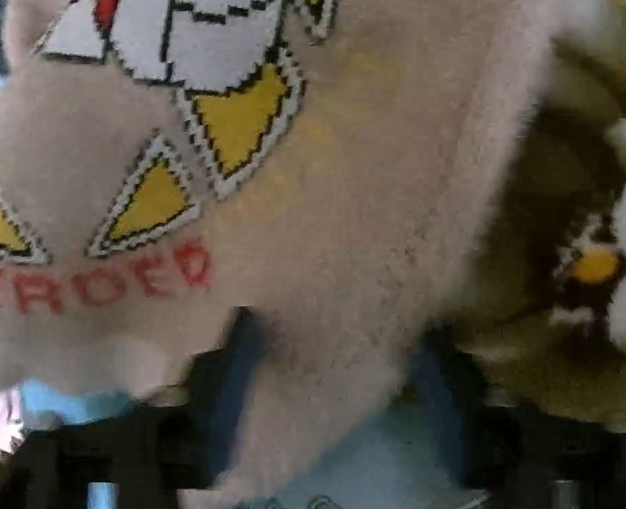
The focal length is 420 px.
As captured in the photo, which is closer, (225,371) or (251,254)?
(225,371)

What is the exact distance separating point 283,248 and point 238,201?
21mm

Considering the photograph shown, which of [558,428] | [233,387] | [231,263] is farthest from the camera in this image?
[231,263]

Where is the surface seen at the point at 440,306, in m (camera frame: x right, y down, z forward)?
(0.036, 0.015, 0.115)

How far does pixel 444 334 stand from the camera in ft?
0.339

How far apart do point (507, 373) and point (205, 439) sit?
8.7 centimetres

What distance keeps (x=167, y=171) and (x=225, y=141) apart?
2.2 cm

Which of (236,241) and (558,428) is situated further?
(236,241)

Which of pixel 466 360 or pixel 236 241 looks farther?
pixel 236 241

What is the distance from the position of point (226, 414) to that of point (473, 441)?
5.3cm

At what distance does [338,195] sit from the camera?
4.74 inches

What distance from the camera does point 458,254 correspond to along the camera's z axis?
0.112 metres

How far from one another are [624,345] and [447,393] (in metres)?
0.063

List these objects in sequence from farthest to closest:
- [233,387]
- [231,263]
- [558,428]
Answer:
[231,263]
[233,387]
[558,428]

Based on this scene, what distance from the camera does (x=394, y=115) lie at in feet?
0.364

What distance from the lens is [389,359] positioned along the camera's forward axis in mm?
120

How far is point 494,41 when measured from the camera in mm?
104

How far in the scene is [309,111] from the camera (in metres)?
0.118

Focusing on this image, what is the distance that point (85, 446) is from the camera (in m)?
0.068

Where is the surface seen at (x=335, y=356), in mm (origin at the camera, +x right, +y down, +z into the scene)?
(7, 31, 126)

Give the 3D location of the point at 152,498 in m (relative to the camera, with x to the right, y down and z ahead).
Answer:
(-0.026, 0.040, 0.056)

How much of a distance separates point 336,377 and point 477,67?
103mm

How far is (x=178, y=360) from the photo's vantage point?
149 mm
